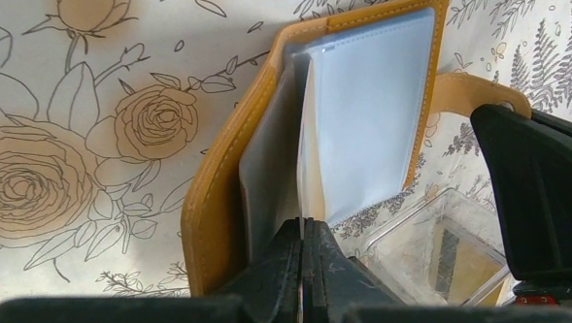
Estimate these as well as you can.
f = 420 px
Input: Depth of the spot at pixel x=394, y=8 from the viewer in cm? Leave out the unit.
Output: 15.4
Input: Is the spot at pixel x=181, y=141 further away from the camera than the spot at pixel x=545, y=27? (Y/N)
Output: N
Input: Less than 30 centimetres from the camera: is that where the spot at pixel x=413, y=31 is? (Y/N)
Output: Y
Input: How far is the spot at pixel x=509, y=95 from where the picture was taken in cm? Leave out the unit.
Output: 17.6
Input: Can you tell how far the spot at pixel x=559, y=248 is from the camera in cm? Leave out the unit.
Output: 15.8
